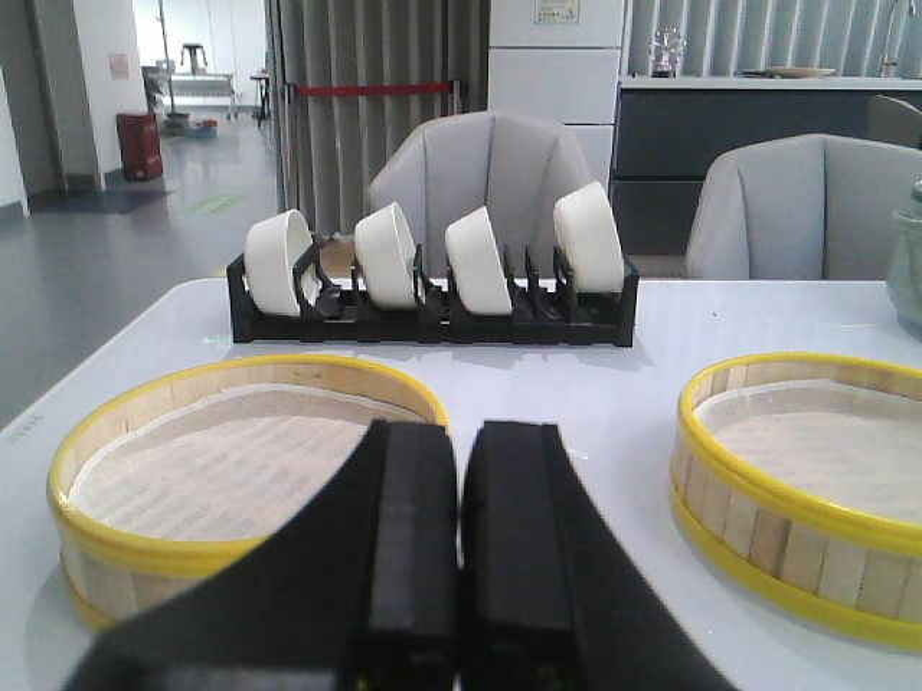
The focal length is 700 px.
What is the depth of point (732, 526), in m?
0.390
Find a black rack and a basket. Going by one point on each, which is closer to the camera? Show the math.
Black rack: pixel (562, 315), depth: about 73.3 cm
Basket: pixel (133, 553), depth: about 32.0 cm
Compare the depths: 32.0 < 73.3
Answer: basket
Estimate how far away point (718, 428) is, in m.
0.490
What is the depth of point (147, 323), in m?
0.758
